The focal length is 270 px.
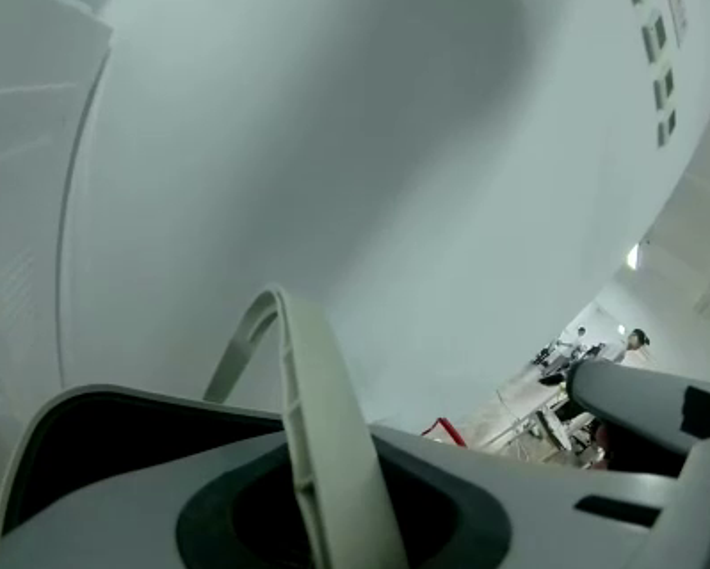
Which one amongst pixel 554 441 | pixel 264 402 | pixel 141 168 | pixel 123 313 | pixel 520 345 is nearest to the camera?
pixel 141 168

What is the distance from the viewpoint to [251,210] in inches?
9.59

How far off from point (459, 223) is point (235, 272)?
11.23 inches

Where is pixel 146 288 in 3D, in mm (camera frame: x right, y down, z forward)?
(-228, 2, 246)

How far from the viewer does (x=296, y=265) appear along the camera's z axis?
29.9 cm

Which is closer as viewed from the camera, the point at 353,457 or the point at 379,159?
the point at 353,457

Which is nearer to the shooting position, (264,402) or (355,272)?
(355,272)

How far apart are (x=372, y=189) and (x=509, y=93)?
20.1 cm

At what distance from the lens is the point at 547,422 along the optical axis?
149.4cm

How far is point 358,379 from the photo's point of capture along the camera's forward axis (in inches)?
19.42

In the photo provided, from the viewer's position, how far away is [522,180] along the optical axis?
335 mm

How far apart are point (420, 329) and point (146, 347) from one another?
42.5 centimetres

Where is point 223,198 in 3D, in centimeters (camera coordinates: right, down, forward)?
(-12.0, -8.2, 22.7)

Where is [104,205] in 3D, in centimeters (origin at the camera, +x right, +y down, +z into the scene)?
(-22.7, -7.7, 18.3)

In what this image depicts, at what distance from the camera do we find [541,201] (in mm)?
373

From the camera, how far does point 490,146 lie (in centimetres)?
28.8

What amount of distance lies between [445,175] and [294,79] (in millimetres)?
188

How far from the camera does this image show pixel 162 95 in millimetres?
157

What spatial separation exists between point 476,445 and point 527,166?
1.81 m

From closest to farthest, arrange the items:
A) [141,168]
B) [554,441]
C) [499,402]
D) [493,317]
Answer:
[141,168]
[493,317]
[554,441]
[499,402]

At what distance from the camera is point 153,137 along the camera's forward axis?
0.568 ft

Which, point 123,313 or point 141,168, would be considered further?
point 123,313

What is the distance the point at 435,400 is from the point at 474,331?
296 millimetres
